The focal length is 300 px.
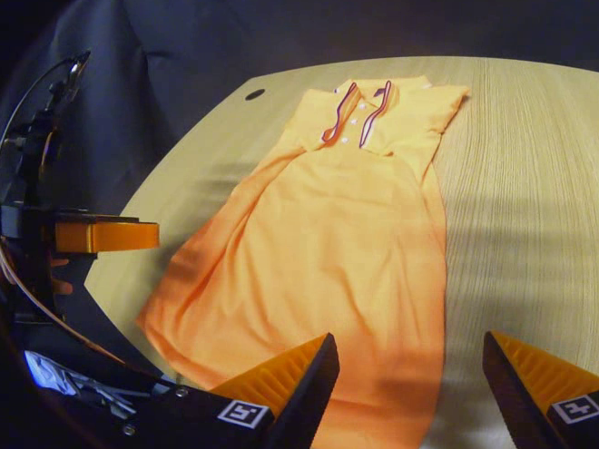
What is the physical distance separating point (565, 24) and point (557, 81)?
15.2cm

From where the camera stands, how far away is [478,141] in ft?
0.934

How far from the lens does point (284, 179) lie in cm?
35.5

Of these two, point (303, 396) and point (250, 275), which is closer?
point (303, 396)

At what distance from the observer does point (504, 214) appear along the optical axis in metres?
0.215

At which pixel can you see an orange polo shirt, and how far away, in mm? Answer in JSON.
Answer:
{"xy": [338, 239], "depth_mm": 270}

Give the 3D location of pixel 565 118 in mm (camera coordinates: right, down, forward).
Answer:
(347, -174, 249)

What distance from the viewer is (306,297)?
0.808 ft

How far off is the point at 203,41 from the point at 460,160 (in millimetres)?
802

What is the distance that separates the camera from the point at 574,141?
22.1 cm

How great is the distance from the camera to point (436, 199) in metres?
0.254

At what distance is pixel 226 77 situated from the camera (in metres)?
0.800

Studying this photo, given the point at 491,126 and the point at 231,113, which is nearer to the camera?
the point at 491,126

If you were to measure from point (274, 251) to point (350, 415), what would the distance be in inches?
7.17

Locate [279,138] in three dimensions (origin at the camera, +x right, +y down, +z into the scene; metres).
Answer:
(-0.040, -0.156, 0.462)

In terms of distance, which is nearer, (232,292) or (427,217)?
(427,217)

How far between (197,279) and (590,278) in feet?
1.238

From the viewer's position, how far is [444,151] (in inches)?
11.65
